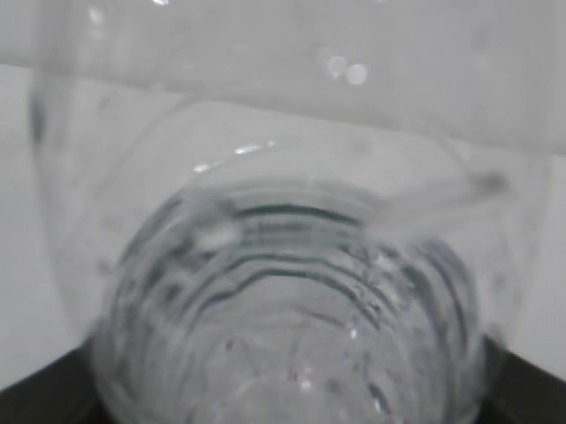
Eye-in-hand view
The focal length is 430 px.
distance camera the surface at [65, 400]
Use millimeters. 64 millimeters
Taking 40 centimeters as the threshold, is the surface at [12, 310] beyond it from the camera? No
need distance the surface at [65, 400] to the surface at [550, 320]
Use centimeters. 23.6 centimeters
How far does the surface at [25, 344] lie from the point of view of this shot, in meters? 0.209 meters
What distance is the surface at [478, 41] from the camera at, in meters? 0.374 meters
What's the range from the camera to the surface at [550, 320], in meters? 0.226 meters
